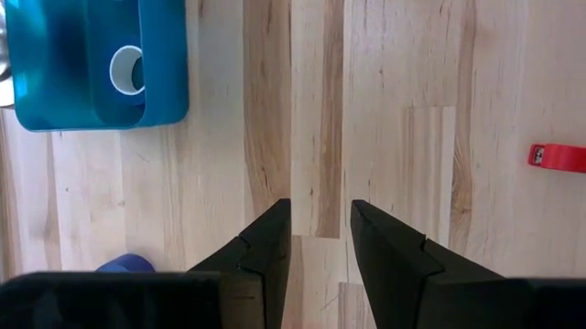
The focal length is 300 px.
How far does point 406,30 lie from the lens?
0.23m

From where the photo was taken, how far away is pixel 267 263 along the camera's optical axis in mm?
65

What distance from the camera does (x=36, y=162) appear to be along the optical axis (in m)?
0.33

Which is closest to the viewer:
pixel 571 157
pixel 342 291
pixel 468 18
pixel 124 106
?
pixel 571 157

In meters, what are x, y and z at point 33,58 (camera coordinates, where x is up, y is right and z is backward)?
(0.094, -0.227, -0.255)

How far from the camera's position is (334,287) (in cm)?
26.5

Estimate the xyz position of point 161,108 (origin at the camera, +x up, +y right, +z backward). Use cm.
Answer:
(4.8, -10.8, -23.9)

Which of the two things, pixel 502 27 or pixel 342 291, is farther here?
pixel 342 291

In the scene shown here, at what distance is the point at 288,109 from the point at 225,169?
3.22 inches

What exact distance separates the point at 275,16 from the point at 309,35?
0.113 ft

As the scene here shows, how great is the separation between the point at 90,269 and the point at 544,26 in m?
0.47

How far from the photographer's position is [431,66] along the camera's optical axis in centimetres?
23.0

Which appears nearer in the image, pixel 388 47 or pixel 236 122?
pixel 388 47

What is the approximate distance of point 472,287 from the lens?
4.3cm

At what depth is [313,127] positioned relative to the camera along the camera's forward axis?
0.26 m

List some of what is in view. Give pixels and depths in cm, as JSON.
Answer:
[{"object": "blue tray", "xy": [166, 91], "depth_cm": 24.2}]

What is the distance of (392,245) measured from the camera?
70mm

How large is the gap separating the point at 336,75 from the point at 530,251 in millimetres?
206
